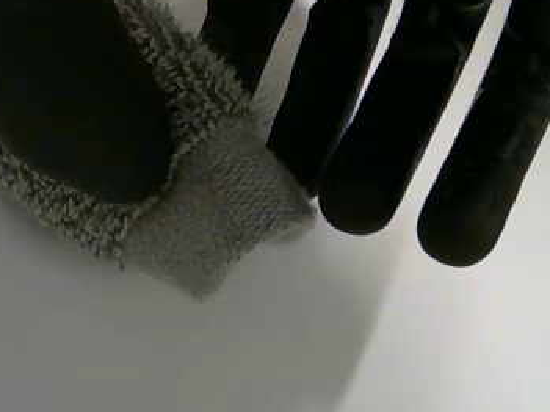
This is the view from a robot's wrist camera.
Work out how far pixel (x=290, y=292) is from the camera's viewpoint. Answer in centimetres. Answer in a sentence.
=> Looking through the camera, pixel (x=290, y=292) is about 17.6 cm away.
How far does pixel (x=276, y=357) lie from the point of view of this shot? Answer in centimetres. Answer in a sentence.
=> In camera coordinates, pixel (x=276, y=357) has a depth of 15.9 cm.
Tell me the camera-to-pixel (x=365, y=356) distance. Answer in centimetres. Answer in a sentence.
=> Along the camera's viewing axis, pixel (x=365, y=356) is 17.7 cm out.
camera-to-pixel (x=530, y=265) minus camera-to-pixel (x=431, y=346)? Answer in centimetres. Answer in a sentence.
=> Compared with pixel (x=431, y=346), pixel (x=530, y=265) is farther from the lens by 6.4 cm.
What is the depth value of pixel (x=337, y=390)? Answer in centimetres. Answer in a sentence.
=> From where the picture was taken, pixel (x=337, y=390) is about 16.3 cm away.
